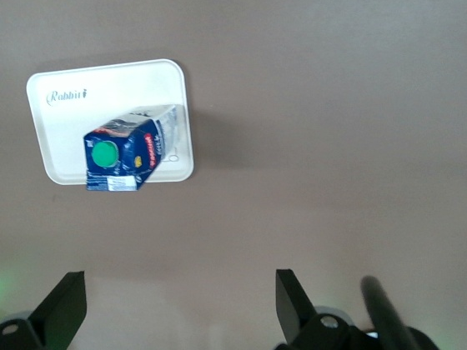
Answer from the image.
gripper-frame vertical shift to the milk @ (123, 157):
1.3 in up
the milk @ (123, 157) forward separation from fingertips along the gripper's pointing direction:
9.2 in
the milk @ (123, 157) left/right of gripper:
left
